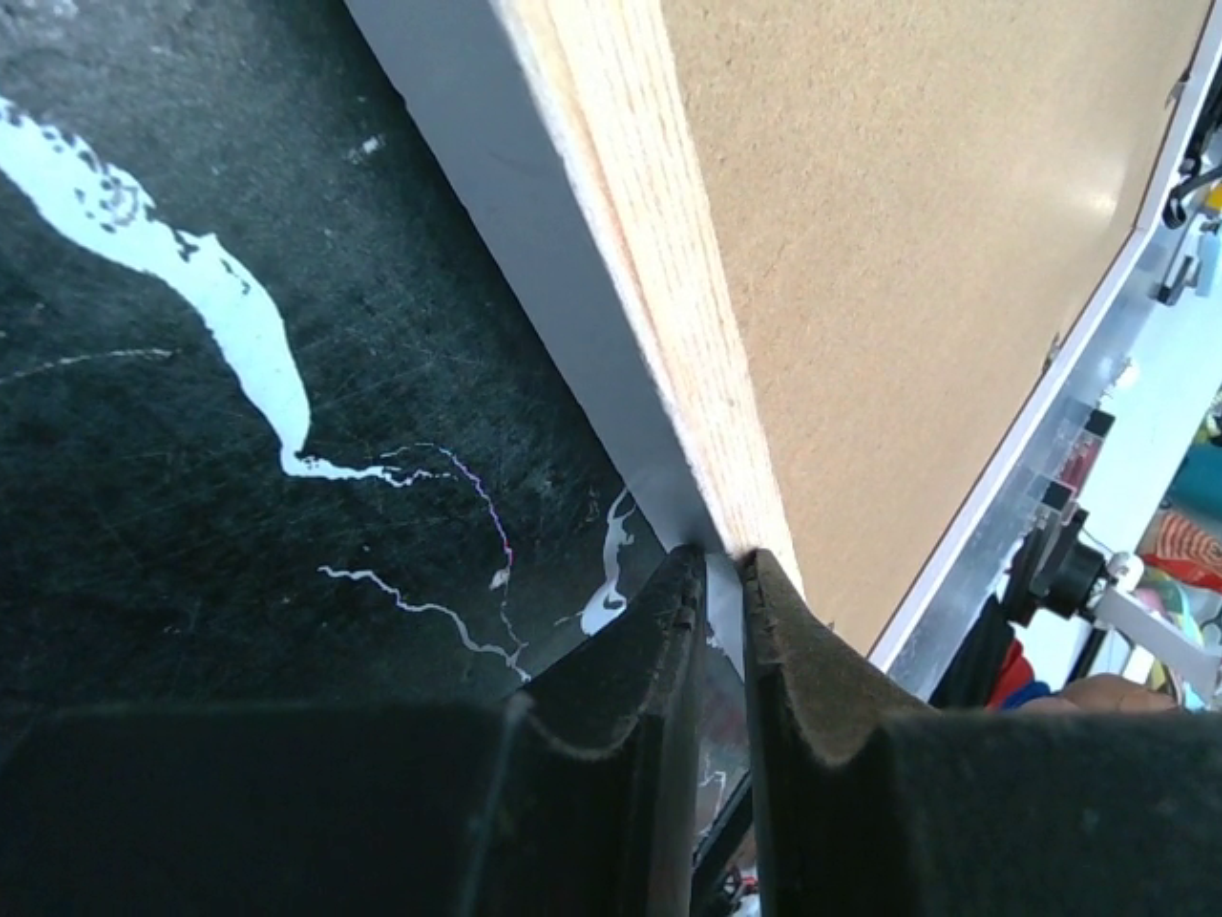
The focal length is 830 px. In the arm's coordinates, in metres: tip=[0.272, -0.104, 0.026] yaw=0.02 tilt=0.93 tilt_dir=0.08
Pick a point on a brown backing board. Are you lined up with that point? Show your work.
Brown backing board: at (928, 134)
Spot straight below the gripper: (666, 532)
Gap right in the image ≈ 0.089 m
Gap up in the image ≈ 0.043 m
Image right, in the arm's axes = (cos(yaw), sin(yaw)) = (cos(0.02), sin(0.02)) = (1.000, 0.020)
Image up, in the arm's axes = (-sin(yaw), cos(yaw)) = (-0.020, 1.000)
Move = gap right × image right + gap up × image up = 0.089 × (1.000, 0.020) + 0.043 × (-0.020, 1.000) = (0.088, 0.045) m
New position = tip + move = (0.272, -0.104) + (0.088, 0.045) = (0.360, -0.059) m
Distance to move = √(0.088² + 0.045²) = 0.099 m
Lined up (within 0.02 m)? 0.099 ≥ 0.02, so no
